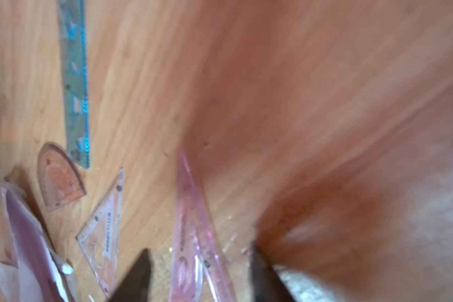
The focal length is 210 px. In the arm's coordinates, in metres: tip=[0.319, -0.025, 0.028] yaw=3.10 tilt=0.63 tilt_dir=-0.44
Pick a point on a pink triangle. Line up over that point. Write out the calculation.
Pink triangle: pixel (194, 248)
Where the gripper would land: (220, 239)
Gap right in the image ≈ -0.016 m
Gap up in the image ≈ -0.012 m
Image right, in the arm's axes = (cos(yaw), sin(yaw)) = (cos(3.10), sin(3.10)) = (-0.999, 0.042)
Image up, in the arm's axes = (-sin(yaw), cos(yaw)) = (-0.042, -0.999)
Move = gap right · image right + gap up · image up = -0.016 · (-0.999, 0.042) + (-0.012) · (-0.042, -0.999) = (0.016, 0.011) m
Target = tip + move = (0.319, -0.025) + (0.016, 0.011) = (0.335, -0.014) m
Distance to move = √(0.016² + 0.011²) = 0.019 m
Lined up to begin with (within 0.02 m)? 0.019 < 0.02, so yes
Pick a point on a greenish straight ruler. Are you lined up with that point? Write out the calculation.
Greenish straight ruler: pixel (75, 63)
Where the gripper would land: (220, 239)
Gap right in the image ≈ -0.115 m
Gap up in the image ≈ 0.084 m
Image right, in the arm's axes = (cos(yaw), sin(yaw)) = (cos(3.10), sin(3.10)) = (-0.999, 0.042)
Image up, in the arm's axes = (-sin(yaw), cos(yaw)) = (-0.042, -0.999)
Move = gap right · image right + gap up · image up = -0.115 · (-0.999, 0.042) + 0.084 · (-0.042, -0.999) = (0.111, -0.089) m
Target = tip + move = (0.319, -0.025) + (0.111, -0.089) = (0.430, -0.114) m
Distance to move = √(0.111² + (-0.089)²) = 0.142 m
Lined up (within 0.02 m)? 0.142 ≥ 0.02, so no
